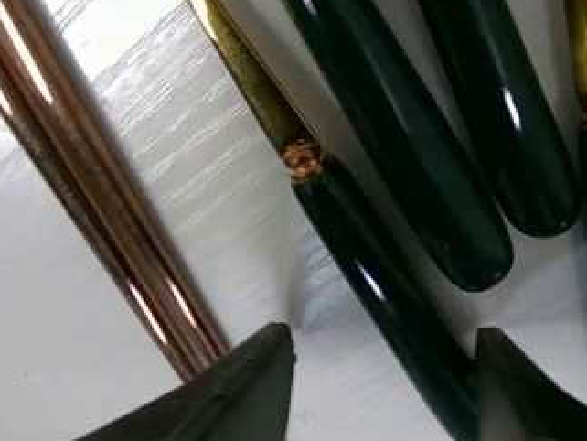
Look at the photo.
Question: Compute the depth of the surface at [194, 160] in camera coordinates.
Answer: approximately 13.7 centimeters

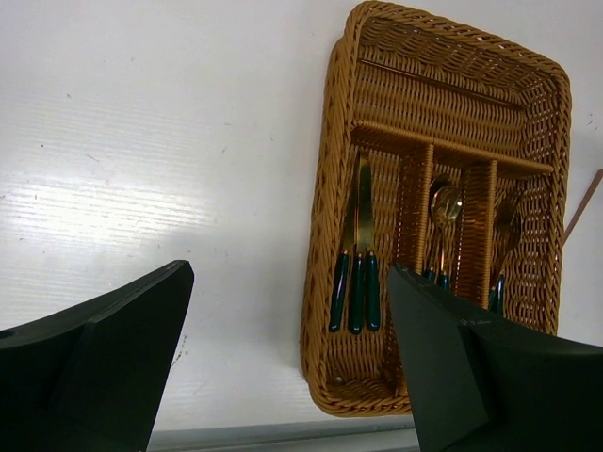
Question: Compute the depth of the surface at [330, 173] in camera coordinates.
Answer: approximately 33.5 centimeters

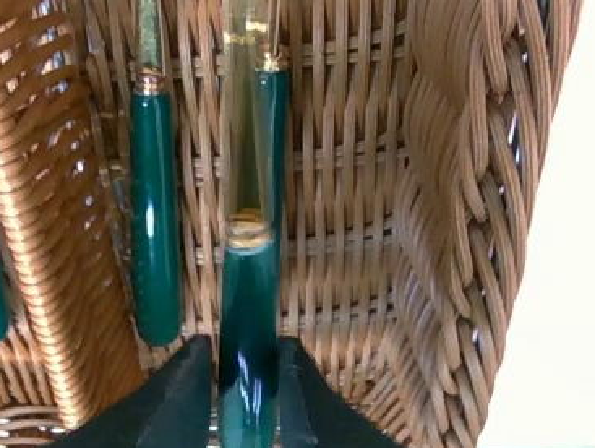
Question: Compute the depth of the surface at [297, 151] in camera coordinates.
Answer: approximately 18.0 centimeters

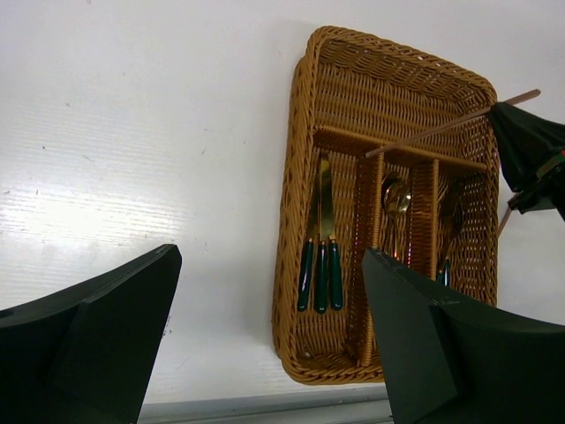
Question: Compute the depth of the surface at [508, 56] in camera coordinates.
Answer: approximately 58.5 centimeters

